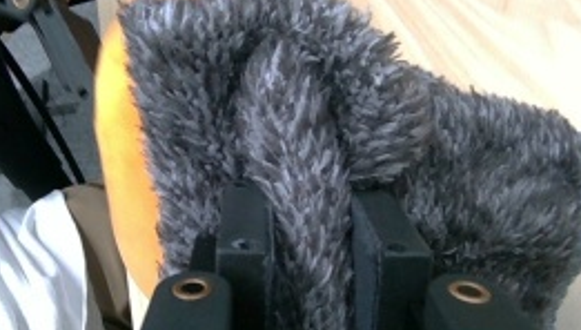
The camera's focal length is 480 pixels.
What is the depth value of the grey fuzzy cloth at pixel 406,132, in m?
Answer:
The depth is 0.088 m.
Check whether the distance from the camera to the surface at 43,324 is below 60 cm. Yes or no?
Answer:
yes
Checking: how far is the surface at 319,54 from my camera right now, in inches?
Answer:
Estimated at 3.4 in.
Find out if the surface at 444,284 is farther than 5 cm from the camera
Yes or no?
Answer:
yes
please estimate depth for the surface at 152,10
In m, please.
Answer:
About 0.083 m.
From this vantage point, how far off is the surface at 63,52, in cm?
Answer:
Roughly 14.2 cm from the viewpoint.
